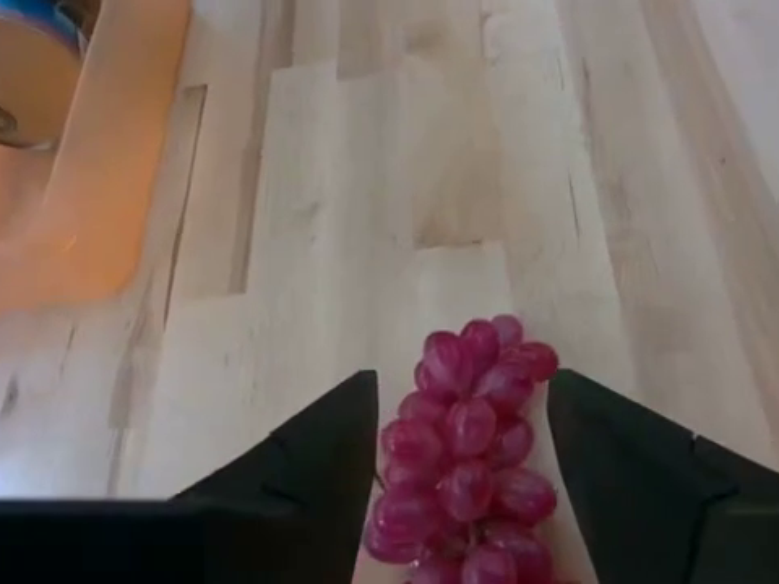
### Pushed sideways the short way to the frame's border, which border does the orange tray at [0, 261] hit, right or left?
Left.

### Should the camera swing right or left to bring the orange tray at [0, 261] toward the centre of the view?
Left.

